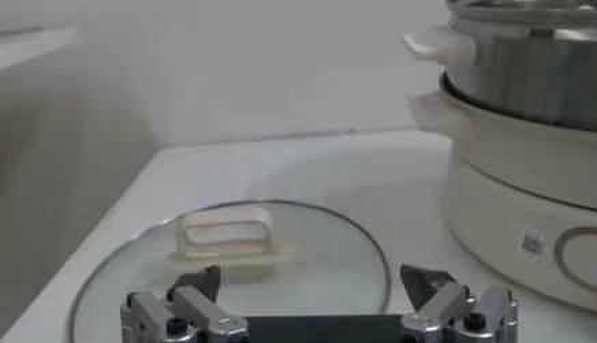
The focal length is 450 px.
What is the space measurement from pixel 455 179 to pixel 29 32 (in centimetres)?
60.8

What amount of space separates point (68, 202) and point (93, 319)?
1.661ft

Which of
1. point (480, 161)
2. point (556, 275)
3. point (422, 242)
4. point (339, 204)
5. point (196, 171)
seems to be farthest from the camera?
point (196, 171)

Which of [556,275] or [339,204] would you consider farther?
[339,204]

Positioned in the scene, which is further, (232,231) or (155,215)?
(155,215)

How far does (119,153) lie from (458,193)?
575mm

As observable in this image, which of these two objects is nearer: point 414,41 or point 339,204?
point 414,41

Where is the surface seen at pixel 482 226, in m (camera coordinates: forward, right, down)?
(0.377, 0.152, 0.045)

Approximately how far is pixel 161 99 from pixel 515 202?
562 millimetres

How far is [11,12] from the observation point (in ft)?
2.213

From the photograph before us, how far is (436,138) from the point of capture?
0.690m

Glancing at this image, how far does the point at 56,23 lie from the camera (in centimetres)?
68.0

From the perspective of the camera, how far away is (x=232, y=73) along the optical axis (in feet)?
2.323

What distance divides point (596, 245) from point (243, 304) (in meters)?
0.262

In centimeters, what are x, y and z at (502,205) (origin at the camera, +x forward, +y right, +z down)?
(35.2, 15.7, 2.6)

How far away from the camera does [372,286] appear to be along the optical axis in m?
0.385

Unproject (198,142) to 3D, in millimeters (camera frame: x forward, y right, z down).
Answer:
(754, -168, -48)

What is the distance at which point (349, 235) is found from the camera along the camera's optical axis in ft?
1.497

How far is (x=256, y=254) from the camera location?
39.3 centimetres

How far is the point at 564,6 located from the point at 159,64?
0.547 meters

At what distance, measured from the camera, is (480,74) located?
0.340 m

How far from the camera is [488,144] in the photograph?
0.349 metres

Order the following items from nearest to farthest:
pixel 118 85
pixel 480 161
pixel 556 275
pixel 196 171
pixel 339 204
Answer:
1. pixel 556 275
2. pixel 480 161
3. pixel 339 204
4. pixel 196 171
5. pixel 118 85
